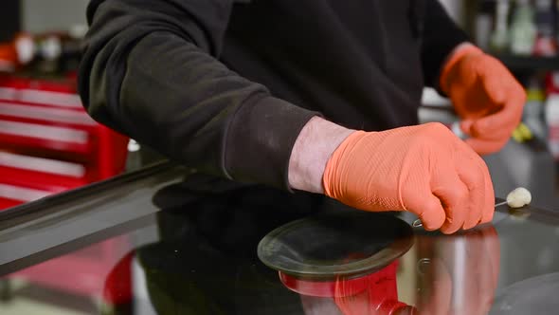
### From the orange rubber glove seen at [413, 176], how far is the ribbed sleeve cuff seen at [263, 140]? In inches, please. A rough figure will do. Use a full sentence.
The distance separating the orange rubber glove seen at [413, 176] and the ribbed sleeve cuff seen at [263, 140] is roughly 5 inches.

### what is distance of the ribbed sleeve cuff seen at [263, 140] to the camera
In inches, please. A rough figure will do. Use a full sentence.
Relative to the camera, the ribbed sleeve cuff seen at [263, 140] sits at a depth of 35 inches.

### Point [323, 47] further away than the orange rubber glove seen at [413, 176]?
yes

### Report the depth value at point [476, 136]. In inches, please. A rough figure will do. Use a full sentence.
The distance from the camera to point [476, 136] comes out to 50 inches.

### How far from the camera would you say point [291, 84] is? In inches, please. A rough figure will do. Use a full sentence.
The picture puts point [291, 84] at a depth of 46 inches.

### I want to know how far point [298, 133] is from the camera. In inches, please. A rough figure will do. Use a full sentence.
Point [298, 133] lies at roughly 35 inches from the camera.

